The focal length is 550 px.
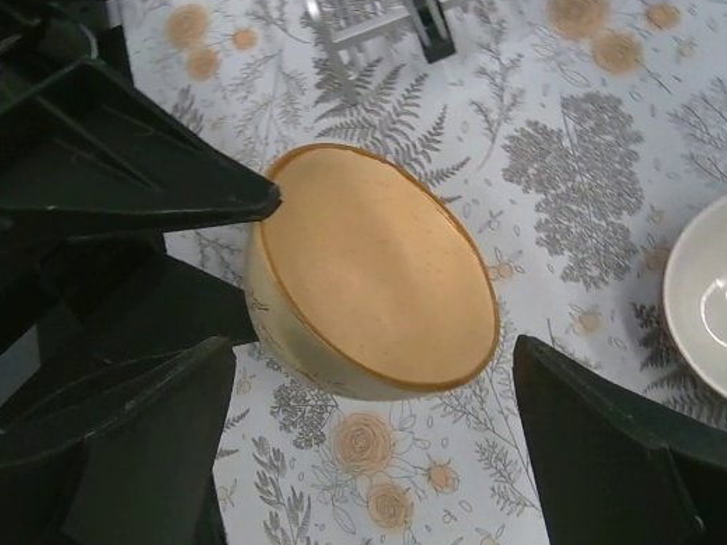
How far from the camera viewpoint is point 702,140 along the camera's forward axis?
33.8cm

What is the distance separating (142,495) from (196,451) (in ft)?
0.089

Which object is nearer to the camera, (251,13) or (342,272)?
(342,272)

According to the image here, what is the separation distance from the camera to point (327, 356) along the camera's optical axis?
172 mm

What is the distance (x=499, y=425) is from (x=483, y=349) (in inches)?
5.66

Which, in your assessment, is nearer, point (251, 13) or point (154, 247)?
point (154, 247)

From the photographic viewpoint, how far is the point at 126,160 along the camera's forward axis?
172mm

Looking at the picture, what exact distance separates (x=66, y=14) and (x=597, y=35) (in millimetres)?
394

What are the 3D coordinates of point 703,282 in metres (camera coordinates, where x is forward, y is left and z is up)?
(0.323, -0.204, -0.006)

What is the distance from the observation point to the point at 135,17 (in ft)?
1.536

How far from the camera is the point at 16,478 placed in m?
0.061

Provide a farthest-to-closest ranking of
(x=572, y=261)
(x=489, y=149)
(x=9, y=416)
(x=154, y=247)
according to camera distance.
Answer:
(x=489, y=149), (x=572, y=261), (x=154, y=247), (x=9, y=416)

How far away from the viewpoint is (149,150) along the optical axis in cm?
17.9

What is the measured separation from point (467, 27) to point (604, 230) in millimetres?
175

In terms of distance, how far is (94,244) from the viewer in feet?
0.762

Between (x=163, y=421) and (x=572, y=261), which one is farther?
(x=572, y=261)

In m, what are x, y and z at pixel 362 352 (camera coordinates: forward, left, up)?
(0.202, 0.000, -0.029)

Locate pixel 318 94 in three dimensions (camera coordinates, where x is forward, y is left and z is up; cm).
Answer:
(41.1, 3.3, 13.2)

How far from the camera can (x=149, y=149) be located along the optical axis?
179 millimetres

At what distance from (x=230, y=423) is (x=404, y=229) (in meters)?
0.216

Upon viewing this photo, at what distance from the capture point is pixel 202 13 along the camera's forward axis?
17.77 inches

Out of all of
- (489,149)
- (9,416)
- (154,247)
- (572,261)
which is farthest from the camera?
(489,149)

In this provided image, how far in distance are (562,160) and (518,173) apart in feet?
0.095
